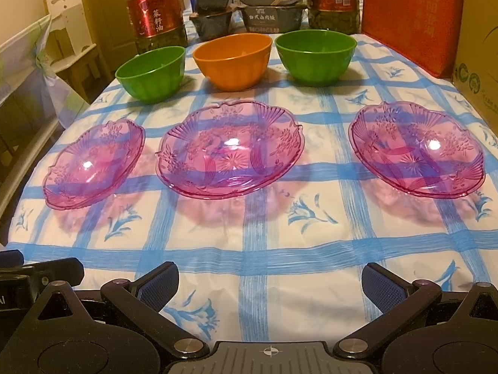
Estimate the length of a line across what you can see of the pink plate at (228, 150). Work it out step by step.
True span ~ 17.7 cm
Edge pixels: (156, 165), (302, 134)
Span in pixels = sqrt((302 - 156)**2 + (165 - 134)**2) = 149 px
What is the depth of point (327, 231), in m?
0.278
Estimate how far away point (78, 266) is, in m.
0.150
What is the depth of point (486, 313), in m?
0.064
